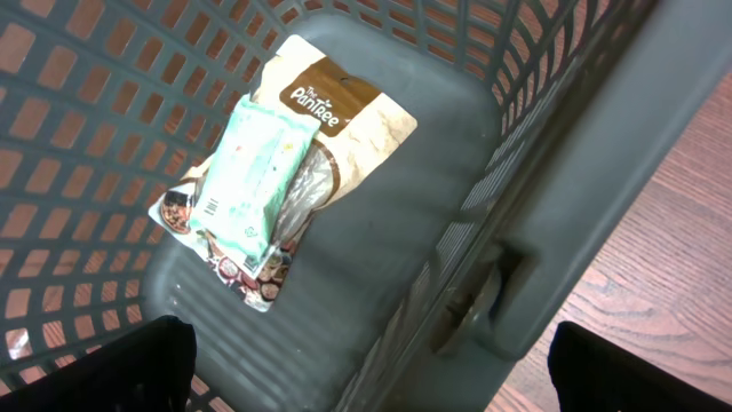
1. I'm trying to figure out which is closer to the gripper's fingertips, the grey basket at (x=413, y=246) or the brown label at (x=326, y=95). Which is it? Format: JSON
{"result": "grey basket"}
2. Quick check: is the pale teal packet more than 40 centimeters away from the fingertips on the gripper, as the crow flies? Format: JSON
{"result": false}
